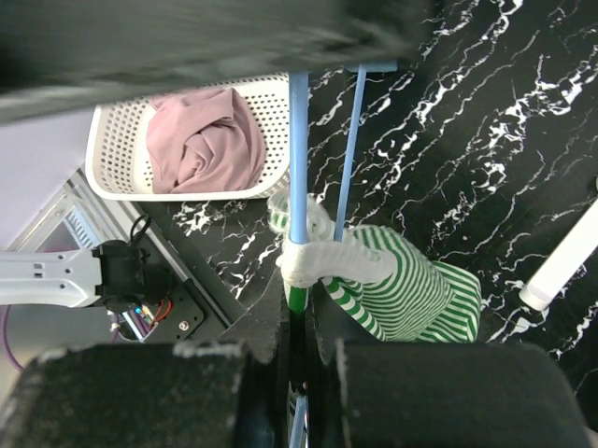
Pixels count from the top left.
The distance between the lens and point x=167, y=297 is 0.57 meters.
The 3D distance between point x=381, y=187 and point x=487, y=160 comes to 0.14 meters.
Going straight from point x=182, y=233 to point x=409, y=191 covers 0.36 meters.
